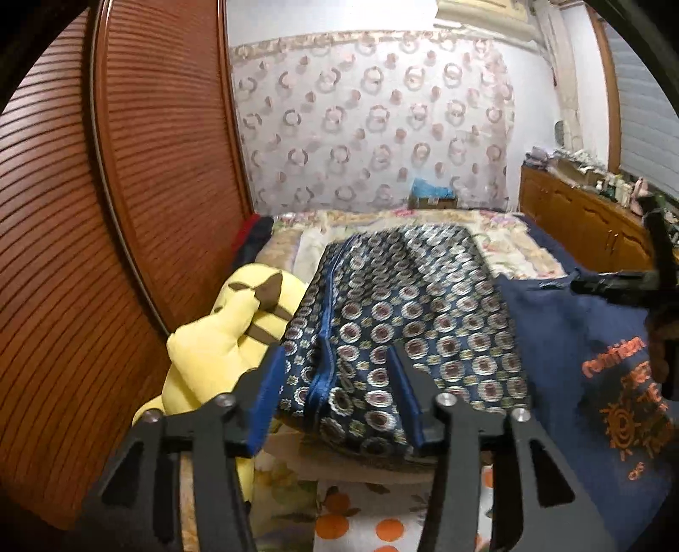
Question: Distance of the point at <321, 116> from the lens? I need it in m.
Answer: 1.67

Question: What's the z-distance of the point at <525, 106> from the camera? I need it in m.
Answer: 1.38

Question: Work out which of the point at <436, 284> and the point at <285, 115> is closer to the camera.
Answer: point at <436, 284>

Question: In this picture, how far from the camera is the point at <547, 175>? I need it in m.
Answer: 1.38

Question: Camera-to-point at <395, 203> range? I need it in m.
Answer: 2.01

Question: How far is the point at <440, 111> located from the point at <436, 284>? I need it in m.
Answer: 2.03

